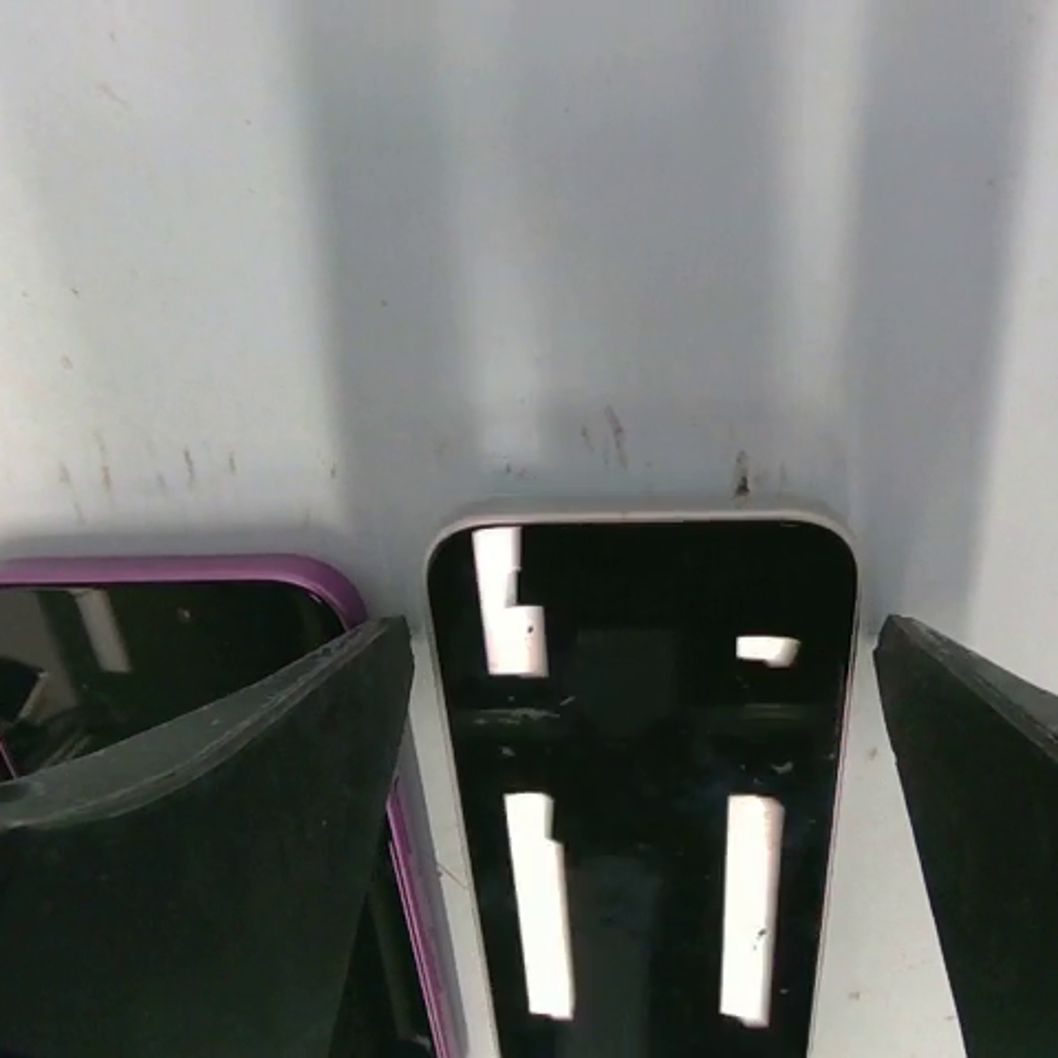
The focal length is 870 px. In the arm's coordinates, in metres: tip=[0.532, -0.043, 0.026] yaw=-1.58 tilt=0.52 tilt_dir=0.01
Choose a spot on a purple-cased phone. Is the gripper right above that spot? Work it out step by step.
Purple-cased phone: at (144, 640)
Where the gripper would land: (642, 633)
Offset right in the image ≈ -0.084 m
Offset up in the image ≈ 0.002 m
Image right, in the arm's axes = (cos(yaw), sin(yaw)) = (cos(-1.58), sin(-1.58)) = (-0.009, -1.000)
Image up, in the arm's axes = (-sin(yaw), cos(yaw)) = (1.000, -0.009)
Move = offset right × image right + offset up × image up = -0.084 × (-0.009, -1.000) + 0.002 × (1.000, -0.009) = (0.003, 0.084) m
Goal = tip + move = (0.532, -0.043) + (0.003, 0.084) = (0.535, 0.041) m
Length of the move = √(0.003² + 0.084²) = 0.084 m
Lined up (within 0.02 m)? 0.084 ≥ 0.02, so no
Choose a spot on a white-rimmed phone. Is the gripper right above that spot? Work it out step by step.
White-rimmed phone: at (640, 772)
Where the gripper would land: (642, 633)
Offset right in the image ≈ 0.000 m
Offset up in the image ≈ -0.026 m
Image right, in the arm's axes = (cos(yaw), sin(yaw)) = (cos(-1.58), sin(-1.58)) = (-0.009, -1.000)
Image up, in the arm's axes = (-sin(yaw), cos(yaw)) = (1.000, -0.009)
Move = offset right × image right + offset up × image up = 0.000 × (-0.009, -1.000) + (-0.026) × (1.000, -0.009) = (-0.026, 0.000) m
Goal = tip + move = (0.532, -0.043) + (-0.026, 0.000) = (0.506, -0.043) m
Length of the move = √((-0.026)² + 0.000²) = 0.026 m
Lined up (within 0.02 m)? 0.026 ≥ 0.02, so no
